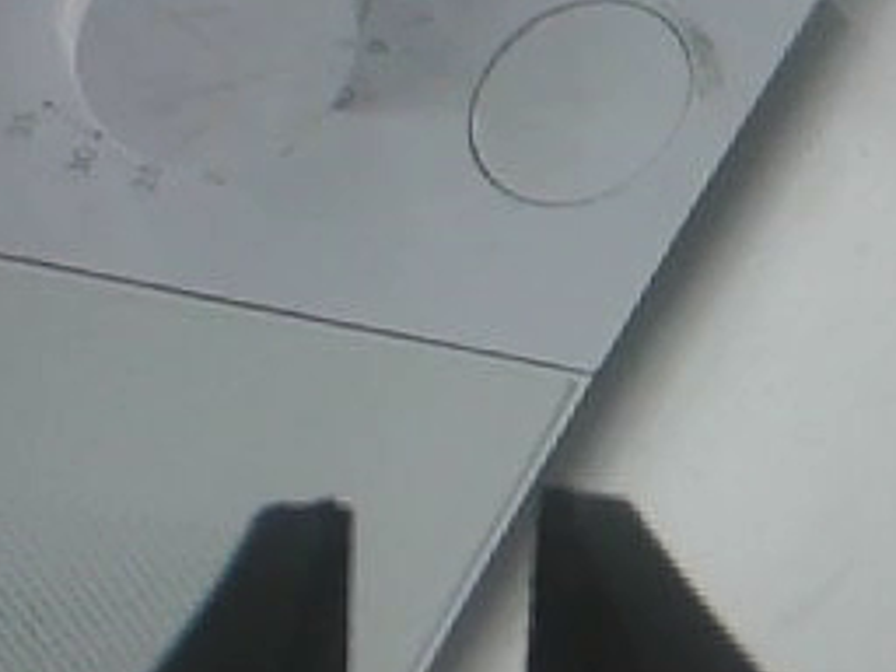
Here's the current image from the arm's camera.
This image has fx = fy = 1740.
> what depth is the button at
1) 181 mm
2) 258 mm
2) 258 mm
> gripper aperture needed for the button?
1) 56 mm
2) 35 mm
2) 35 mm
